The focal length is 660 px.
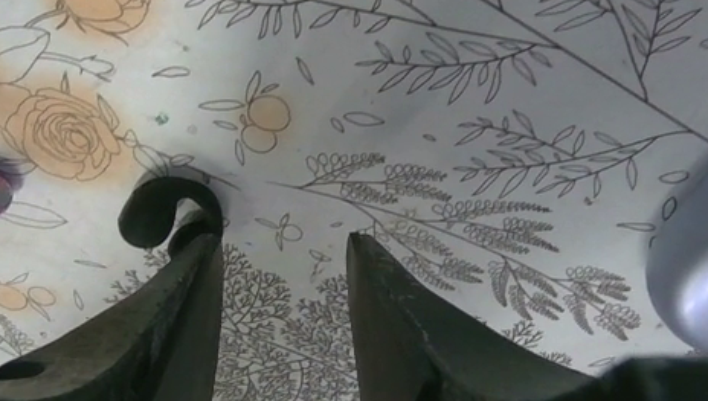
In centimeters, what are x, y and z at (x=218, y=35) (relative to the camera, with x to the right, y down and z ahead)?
(-3.0, -3.6, 14.1)

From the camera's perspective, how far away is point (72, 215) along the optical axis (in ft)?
0.57

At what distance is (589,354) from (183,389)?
0.15 m

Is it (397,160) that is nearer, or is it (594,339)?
(397,160)

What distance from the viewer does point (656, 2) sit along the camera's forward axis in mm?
138

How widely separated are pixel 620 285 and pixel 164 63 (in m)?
0.13

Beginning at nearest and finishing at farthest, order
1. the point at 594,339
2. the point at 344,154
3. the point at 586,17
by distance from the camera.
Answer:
1. the point at 586,17
2. the point at 344,154
3. the point at 594,339

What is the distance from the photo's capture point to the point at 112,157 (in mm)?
161

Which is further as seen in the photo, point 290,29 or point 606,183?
point 606,183

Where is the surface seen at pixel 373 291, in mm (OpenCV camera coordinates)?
(3, 15, 109)

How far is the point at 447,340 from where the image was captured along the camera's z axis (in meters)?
0.09

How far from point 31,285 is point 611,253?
0.537 feet

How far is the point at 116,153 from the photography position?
16.0 cm

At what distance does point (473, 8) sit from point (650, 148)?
0.06 m

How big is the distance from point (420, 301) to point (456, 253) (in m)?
0.08

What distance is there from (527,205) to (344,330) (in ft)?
0.22

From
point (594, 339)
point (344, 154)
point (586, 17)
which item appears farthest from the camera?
point (594, 339)

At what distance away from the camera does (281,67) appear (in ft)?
0.48

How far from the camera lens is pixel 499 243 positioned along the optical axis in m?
0.18

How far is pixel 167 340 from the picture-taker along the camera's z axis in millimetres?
85

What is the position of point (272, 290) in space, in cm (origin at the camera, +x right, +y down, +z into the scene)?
(-2.4, 2.6, 19.0)

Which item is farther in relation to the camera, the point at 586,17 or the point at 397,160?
the point at 397,160

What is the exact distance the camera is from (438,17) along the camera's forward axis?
0.14 metres
